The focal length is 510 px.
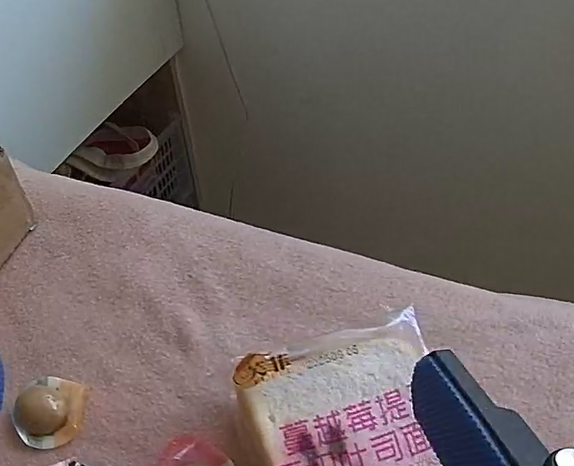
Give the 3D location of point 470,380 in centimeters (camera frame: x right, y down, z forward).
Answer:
(3.9, 3.0, 9.8)

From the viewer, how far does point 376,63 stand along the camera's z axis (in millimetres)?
623

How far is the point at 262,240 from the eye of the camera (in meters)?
0.31

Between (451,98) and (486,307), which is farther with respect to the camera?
(451,98)

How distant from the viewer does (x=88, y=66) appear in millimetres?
563

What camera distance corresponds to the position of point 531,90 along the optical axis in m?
0.57

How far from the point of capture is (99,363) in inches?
9.79

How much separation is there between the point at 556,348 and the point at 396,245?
0.57 m

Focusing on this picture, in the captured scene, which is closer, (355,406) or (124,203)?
(355,406)

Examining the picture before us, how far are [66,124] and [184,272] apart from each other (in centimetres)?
37.4

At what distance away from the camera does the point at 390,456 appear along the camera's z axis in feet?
0.59

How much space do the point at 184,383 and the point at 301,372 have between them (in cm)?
7.2

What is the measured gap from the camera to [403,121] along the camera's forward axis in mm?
665

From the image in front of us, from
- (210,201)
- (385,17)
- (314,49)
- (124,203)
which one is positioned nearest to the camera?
(124,203)

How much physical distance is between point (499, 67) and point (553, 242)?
286 millimetres

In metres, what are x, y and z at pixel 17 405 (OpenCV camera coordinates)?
(-0.131, 0.088, 0.218)

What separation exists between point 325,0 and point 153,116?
0.37 meters

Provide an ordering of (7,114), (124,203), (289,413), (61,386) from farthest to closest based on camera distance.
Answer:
(7,114), (124,203), (61,386), (289,413)

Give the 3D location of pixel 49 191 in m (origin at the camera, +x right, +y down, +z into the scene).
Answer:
(-0.169, -0.029, 0.337)

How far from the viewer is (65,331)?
261mm

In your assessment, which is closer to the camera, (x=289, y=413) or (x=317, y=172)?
(x=289, y=413)

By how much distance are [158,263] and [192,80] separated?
21.74 inches

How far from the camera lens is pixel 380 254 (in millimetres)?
838
